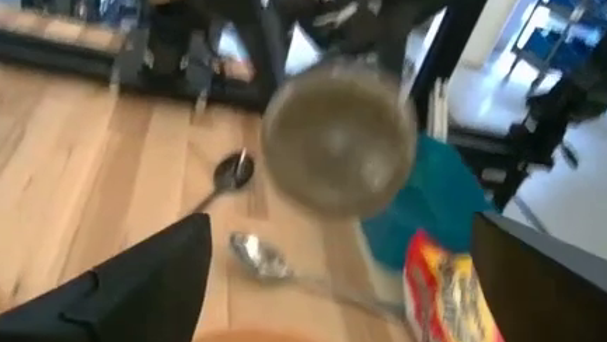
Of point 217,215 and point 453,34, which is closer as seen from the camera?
point 217,215

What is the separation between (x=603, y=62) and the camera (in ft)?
2.137

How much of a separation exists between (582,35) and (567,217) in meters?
2.189

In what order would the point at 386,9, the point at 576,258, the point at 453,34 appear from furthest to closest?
the point at 453,34 → the point at 386,9 → the point at 576,258

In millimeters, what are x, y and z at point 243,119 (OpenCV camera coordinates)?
(-81, -69, 607)

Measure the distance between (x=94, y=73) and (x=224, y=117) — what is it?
0.557ft

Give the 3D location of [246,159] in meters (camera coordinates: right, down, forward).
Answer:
(-0.062, -0.013, 0.490)

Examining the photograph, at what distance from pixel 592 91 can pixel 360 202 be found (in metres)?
0.696

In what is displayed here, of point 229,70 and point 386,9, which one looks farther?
point 229,70

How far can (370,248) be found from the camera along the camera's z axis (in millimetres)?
454

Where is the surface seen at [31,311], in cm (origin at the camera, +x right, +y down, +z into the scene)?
(-3.7, 1.9, 6.2)

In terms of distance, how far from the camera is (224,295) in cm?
36.2

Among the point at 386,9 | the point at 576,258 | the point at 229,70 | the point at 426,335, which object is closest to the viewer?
the point at 576,258

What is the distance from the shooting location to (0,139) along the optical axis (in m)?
0.433

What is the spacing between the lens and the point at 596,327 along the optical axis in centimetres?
6.9

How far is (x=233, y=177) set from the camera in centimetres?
47.3

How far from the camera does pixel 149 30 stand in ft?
1.827

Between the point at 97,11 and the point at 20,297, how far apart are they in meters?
2.429

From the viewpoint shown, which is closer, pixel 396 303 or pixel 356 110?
pixel 356 110

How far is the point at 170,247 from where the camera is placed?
0.084 meters

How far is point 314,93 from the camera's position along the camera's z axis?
12.7cm

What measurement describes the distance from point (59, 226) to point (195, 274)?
0.326 metres

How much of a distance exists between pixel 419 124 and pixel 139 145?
385mm
